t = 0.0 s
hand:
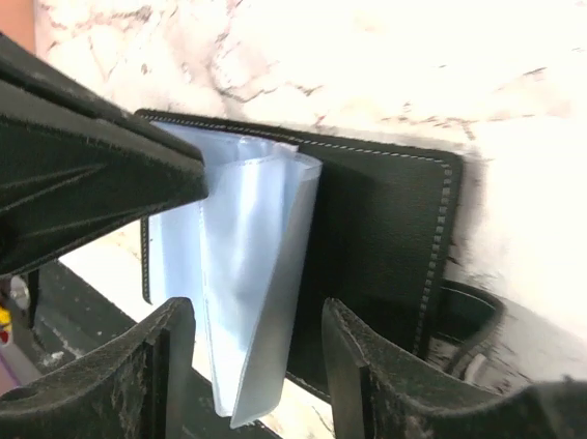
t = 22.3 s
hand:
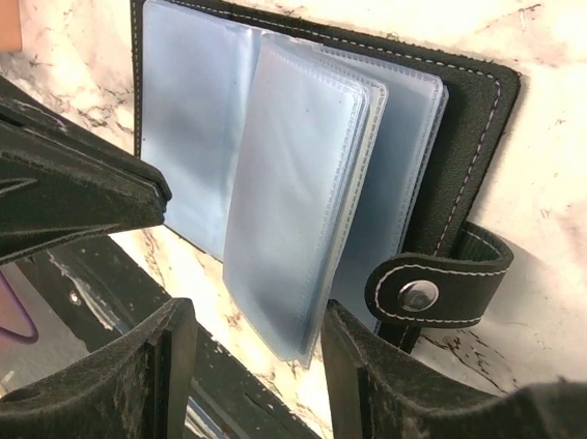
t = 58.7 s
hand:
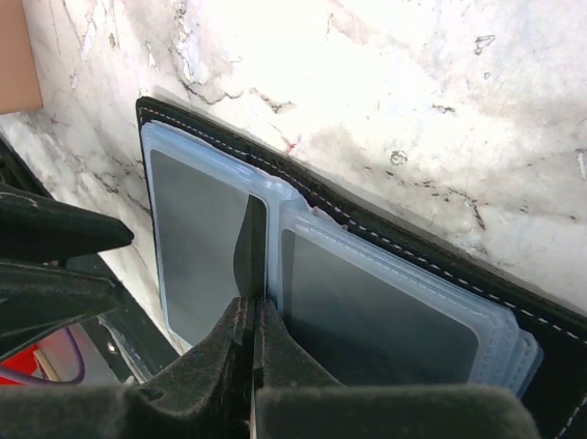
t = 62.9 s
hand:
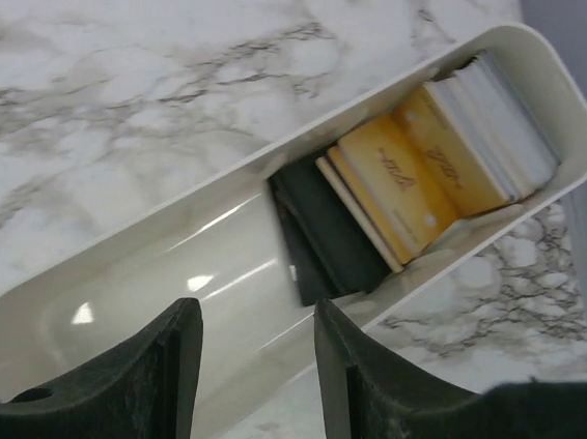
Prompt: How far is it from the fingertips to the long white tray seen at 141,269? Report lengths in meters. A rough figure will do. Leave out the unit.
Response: 0.14

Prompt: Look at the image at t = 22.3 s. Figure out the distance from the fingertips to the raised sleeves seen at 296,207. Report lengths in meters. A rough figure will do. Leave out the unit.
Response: 0.04

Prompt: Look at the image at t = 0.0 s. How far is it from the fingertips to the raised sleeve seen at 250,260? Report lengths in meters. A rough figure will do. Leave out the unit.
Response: 0.02

